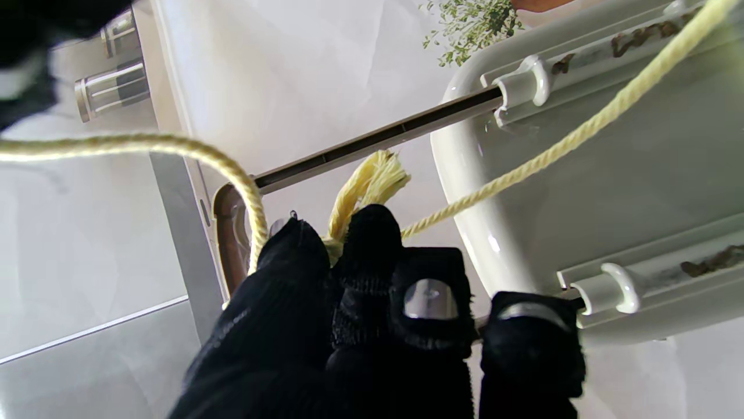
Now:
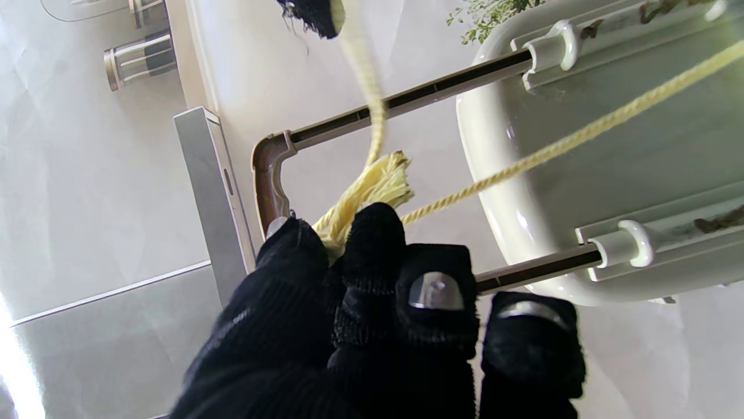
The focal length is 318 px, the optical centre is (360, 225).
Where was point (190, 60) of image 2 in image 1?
[163, 89]
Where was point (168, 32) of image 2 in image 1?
[141, 61]
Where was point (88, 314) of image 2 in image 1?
[60, 356]
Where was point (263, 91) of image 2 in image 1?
[238, 119]
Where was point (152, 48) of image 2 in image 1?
[124, 77]
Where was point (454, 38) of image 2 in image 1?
[430, 60]
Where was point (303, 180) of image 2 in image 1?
[282, 209]
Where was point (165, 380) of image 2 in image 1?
out of view
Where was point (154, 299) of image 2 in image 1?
[129, 338]
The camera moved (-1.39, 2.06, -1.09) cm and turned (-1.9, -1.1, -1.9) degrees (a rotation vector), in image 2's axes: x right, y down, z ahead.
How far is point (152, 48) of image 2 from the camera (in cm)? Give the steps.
Same point in image 1: (124, 77)
Lens distortion: small
Corrected for the turn = (124, 77) rotated by (1.9, 1.1, 1.9) degrees = (135, 58)
Parallax in x = 135 - 152 = -17 px
Pixels from centre = 135 - 360 = -225 px
Depth = (focal length * move right - pixels from centre * move ahead) / parallax = (318 * (-1.39) - (-225) * (-1.09)) / (-17) = (-442.02 - 245.25) / (-17) = -687.27 / (-17) = 40.4 cm
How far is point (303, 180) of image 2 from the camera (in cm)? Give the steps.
Same point in image 1: (282, 209)
Lens distortion: small
Corrected for the turn = (282, 209) rotated by (1.9, 1.1, 1.9) degrees = (289, 196)
Parallax in y = 196 - 180 = 16 px
Pixels from centre = 196 - 225 = -29 px
Depth = (focal length * move down - pixels from centre * move ahead) / parallax = (318 * 2.06 - (-29) * (-1.09)) / 16 = (655.08 - 31.61) / 16 = 623.47 / 16 = 39.0 cm
